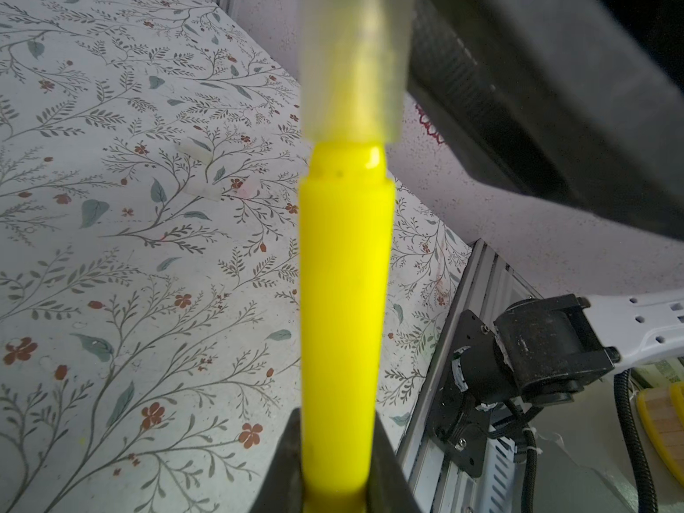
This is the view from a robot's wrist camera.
How distant is pixel (519, 249) from pixel (143, 132)?
a) 63.7 cm
b) 123.5 cm
a)
Please determine how far apart pixel (100, 79) and pixel (212, 274) are.
a) 28.4 cm
b) 41.6 cm
a)
Find the distance between pixel (100, 79) and the camera.
a) 18.1 cm
b) 35.5 cm
c) 9.2 cm
d) 4.7 cm
b)
Need depth of pixel (475, 322) from the camera.
a) 67.9 cm
b) 105.6 cm
c) 43.7 cm
d) 164.1 cm
c)
How much more distant than pixel (59, 438) is pixel (143, 132)?
a) 15.9 cm
b) 3.4 cm
c) 7.4 cm
a)
Say which is more distant from the camera: pixel (212, 274) or pixel (403, 210).
a) pixel (212, 274)
b) pixel (403, 210)
b)
